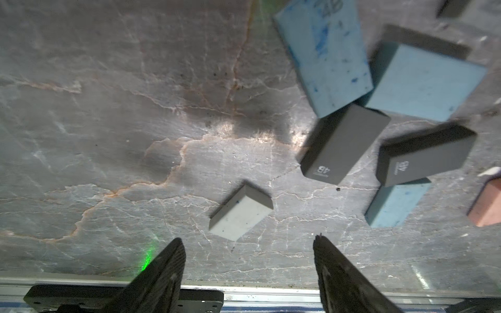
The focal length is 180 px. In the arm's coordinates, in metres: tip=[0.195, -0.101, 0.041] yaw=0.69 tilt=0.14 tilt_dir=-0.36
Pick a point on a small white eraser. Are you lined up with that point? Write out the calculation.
Small white eraser: at (248, 208)
Spot straight below the gripper: (247, 208)
Error right in the picture ≈ 0.001 m
Error up in the picture ≈ 0.001 m
Picture right, in the arm's axes = (cos(yaw), sin(yaw)) = (cos(0.69), sin(0.69)) = (0.771, 0.637)
Picture up, in the arm's axes = (-sin(yaw), cos(yaw)) = (-0.637, 0.771)
Move = error right * picture right + error up * picture up = 0.001 * (0.771, 0.637) + 0.001 * (-0.637, 0.771) = (0.000, 0.001) m
Target = tip + move = (0.195, -0.101) + (0.000, 0.001) = (0.195, -0.100) m
Length of the move = sqrt(0.000^2 + 0.001^2) = 0.001 m
Lined up (within 0.02 m)? 0.001 < 0.02, so yes
